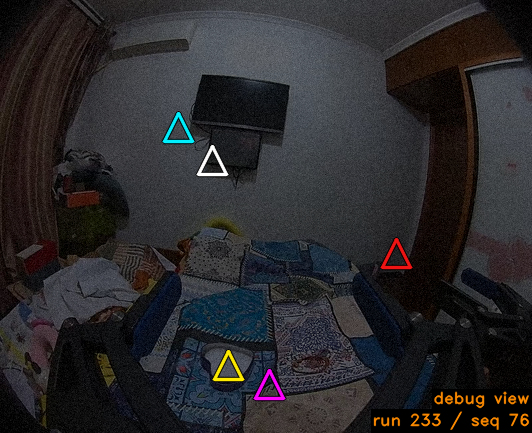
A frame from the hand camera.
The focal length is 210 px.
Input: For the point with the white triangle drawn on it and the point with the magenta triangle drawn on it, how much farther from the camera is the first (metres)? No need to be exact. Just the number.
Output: 1.2
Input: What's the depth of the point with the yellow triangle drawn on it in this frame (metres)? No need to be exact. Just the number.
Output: 0.3
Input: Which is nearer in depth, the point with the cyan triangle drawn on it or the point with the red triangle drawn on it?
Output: point with the cyan triangle drawn on it
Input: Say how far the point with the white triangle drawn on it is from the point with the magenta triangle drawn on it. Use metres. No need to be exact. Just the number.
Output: 1.5
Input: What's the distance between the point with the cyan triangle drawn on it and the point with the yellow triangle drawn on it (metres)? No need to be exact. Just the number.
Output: 1.7
